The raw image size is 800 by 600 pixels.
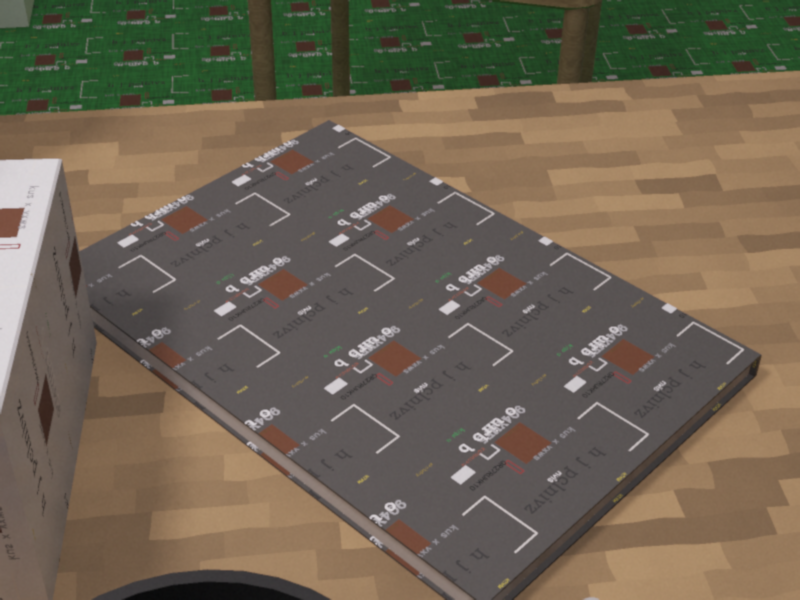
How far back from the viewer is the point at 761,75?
599 millimetres

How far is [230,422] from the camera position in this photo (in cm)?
41.6

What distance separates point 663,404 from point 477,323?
71mm

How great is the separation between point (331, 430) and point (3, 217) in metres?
0.12

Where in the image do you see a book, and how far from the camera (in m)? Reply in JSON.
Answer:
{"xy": [411, 355], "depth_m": 0.431}

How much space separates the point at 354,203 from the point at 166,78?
1735 millimetres

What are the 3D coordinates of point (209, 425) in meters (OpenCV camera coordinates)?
(-0.063, 0.041, 0.419)

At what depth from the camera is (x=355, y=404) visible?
41.2 cm

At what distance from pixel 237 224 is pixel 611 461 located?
17.6cm

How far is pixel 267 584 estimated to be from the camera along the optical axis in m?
0.25

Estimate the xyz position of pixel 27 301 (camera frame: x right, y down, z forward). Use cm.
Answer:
(-10.1, 0.0, 34.6)

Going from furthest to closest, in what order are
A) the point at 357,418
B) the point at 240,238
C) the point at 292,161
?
the point at 292,161 > the point at 240,238 > the point at 357,418

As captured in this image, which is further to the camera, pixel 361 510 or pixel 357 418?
pixel 357 418

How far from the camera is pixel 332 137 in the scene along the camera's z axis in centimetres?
53.4

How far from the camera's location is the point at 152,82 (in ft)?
7.04

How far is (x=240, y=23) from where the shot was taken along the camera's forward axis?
2309 millimetres

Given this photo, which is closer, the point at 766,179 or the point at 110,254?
the point at 110,254

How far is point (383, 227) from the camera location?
48.6 centimetres
